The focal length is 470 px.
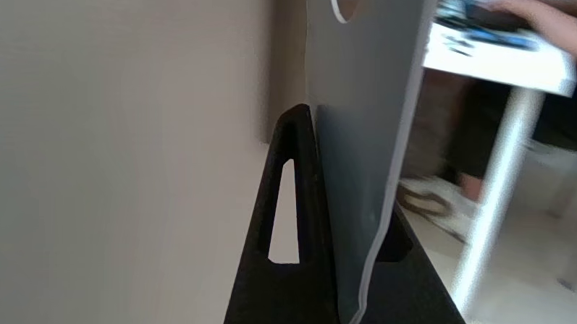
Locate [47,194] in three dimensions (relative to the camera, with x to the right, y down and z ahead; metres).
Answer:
(-0.098, 0.013, 0.186)

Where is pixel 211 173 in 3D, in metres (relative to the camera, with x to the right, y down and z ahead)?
(-0.043, 0.006, 0.261)

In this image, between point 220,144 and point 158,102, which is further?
point 220,144

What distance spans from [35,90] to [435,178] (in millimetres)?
1666

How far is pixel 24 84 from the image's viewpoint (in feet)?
0.533

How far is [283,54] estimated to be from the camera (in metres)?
0.259

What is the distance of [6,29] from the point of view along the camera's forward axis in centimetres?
15.0

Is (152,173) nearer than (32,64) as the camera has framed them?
No

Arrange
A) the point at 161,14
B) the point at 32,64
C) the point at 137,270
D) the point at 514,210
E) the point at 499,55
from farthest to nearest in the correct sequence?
the point at 514,210 > the point at 499,55 > the point at 137,270 > the point at 161,14 > the point at 32,64

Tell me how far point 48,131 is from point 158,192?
0.070m

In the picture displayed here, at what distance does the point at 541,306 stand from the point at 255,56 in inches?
56.24

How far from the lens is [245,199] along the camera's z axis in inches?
11.65

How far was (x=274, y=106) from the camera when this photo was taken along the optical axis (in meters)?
0.278

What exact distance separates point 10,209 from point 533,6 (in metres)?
1.288

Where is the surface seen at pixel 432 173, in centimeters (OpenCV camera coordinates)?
(53.0, 4.4, 175.5)

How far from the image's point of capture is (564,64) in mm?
986

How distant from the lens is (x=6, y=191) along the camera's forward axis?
0.564ft

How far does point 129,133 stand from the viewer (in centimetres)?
20.6

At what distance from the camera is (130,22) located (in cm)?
18.6

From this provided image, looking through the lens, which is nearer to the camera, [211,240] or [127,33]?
[127,33]

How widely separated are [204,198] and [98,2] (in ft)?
0.409

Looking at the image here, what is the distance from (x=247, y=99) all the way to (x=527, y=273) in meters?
1.493

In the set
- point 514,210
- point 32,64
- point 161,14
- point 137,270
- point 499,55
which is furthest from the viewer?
point 514,210
